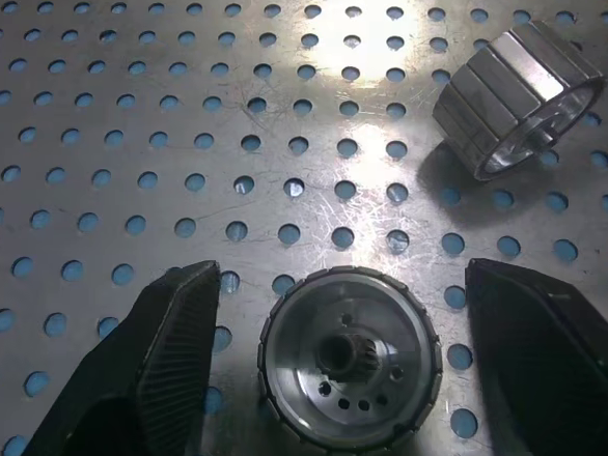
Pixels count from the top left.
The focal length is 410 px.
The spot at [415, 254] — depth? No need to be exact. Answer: Approx. 117 millimeters.
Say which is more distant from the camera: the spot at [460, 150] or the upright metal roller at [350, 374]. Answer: The spot at [460, 150].
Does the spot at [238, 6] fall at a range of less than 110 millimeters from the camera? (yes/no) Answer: No.
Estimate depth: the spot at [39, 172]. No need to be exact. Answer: Approx. 135 millimeters.
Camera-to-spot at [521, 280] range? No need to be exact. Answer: Approx. 82 millimeters.
